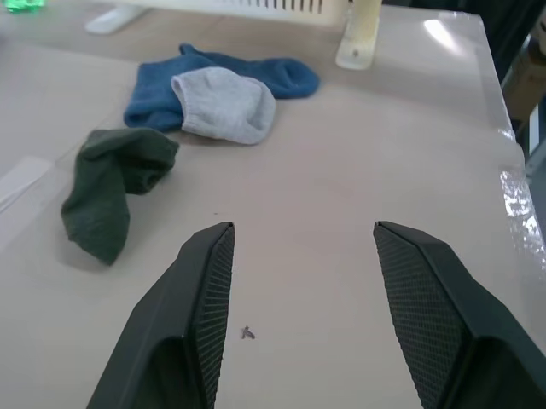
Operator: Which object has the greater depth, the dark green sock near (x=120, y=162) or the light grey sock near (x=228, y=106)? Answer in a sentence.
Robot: Between the dark green sock near (x=120, y=162) and the light grey sock near (x=228, y=106), the more distant from the lens is the light grey sock.
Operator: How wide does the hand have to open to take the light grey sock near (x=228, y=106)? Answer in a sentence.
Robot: A gripper closing on the light grey sock near (x=228, y=106) needs an opening of about 3.7 inches.
